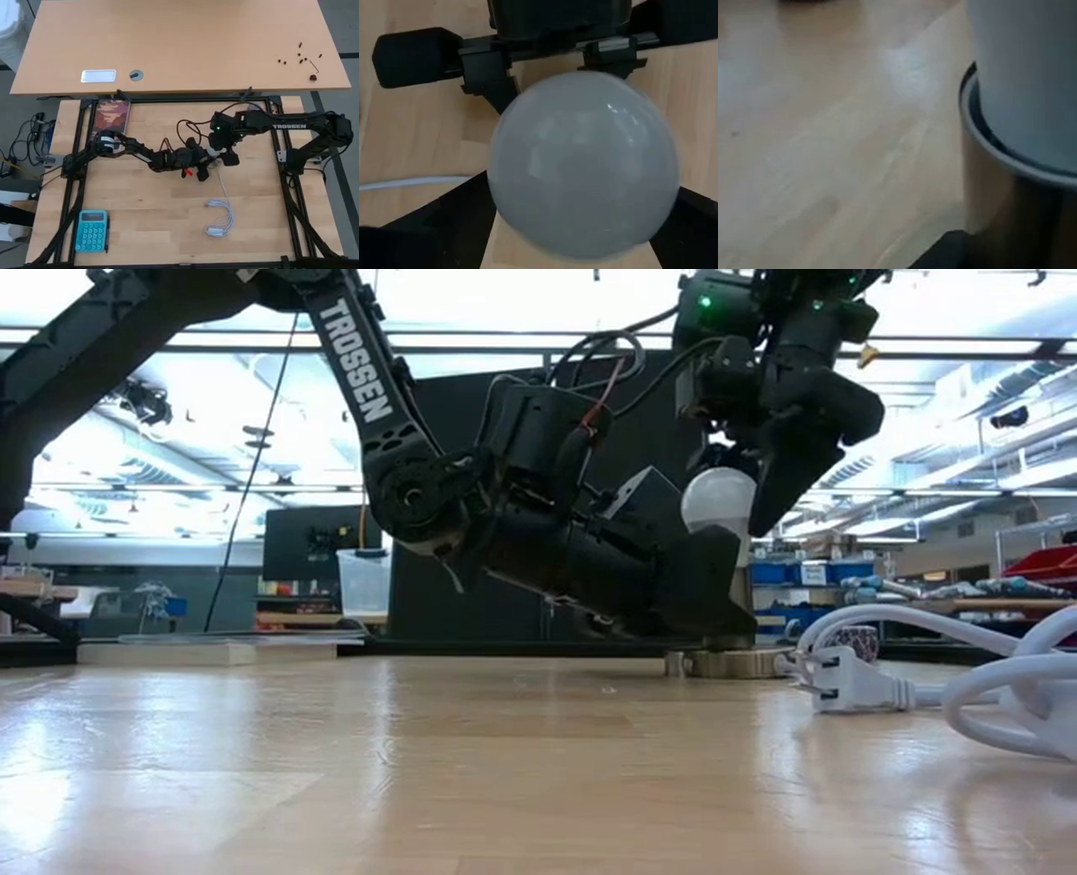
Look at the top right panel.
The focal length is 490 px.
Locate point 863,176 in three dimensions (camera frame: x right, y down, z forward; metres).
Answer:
(-0.010, 0.014, 0.169)

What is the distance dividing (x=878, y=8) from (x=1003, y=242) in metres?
0.236

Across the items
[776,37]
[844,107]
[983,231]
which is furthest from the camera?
[776,37]

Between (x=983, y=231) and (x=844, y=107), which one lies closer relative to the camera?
(x=983, y=231)

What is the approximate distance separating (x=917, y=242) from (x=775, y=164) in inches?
2.67

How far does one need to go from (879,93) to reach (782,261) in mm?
88

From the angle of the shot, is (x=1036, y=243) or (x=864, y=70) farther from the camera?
(x=864, y=70)

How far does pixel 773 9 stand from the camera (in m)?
0.305

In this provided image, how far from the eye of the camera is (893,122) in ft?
0.629

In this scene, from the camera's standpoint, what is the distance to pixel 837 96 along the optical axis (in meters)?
0.214

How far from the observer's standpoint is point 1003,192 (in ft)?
0.216

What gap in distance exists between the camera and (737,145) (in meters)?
0.198

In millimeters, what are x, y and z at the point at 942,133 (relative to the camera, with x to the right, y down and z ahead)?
(17, -1, 181)

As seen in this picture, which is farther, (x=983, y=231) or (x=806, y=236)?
(x=806, y=236)

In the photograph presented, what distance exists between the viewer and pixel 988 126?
0.222 feet

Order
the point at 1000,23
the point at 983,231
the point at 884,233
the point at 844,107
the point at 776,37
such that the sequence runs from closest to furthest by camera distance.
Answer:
1. the point at 1000,23
2. the point at 983,231
3. the point at 884,233
4. the point at 844,107
5. the point at 776,37

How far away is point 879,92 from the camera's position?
21.3 cm

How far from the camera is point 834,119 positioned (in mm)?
200

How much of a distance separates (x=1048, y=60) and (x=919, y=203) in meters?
0.105

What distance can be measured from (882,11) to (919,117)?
0.114 metres

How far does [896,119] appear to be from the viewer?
19.3 cm

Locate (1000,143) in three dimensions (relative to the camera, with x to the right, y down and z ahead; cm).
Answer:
(1.4, 0.1, 6.6)

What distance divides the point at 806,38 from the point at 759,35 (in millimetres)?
26
